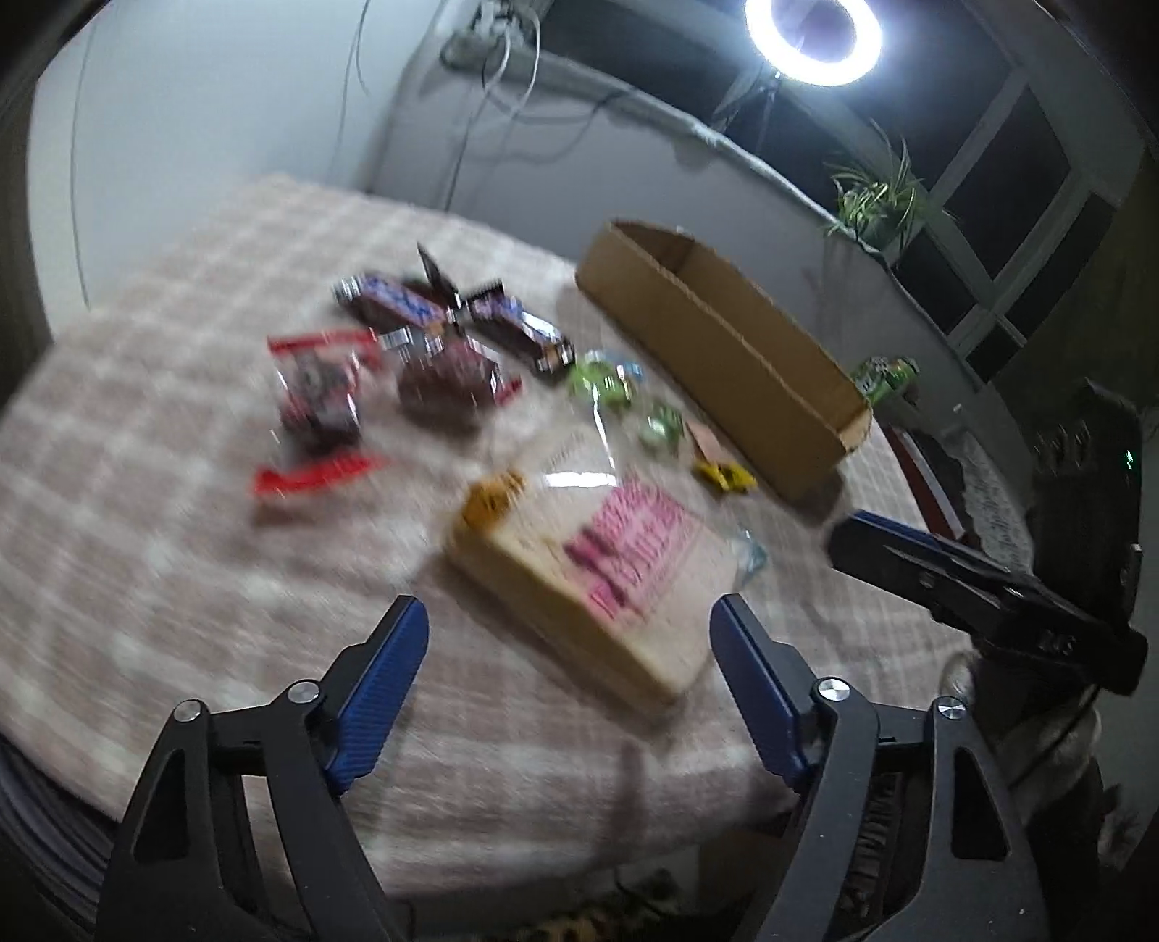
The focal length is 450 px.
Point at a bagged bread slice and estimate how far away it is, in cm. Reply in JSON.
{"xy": [581, 544], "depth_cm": 15.0}
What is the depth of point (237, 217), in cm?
22.7
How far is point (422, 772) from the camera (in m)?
0.114
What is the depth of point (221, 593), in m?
0.115
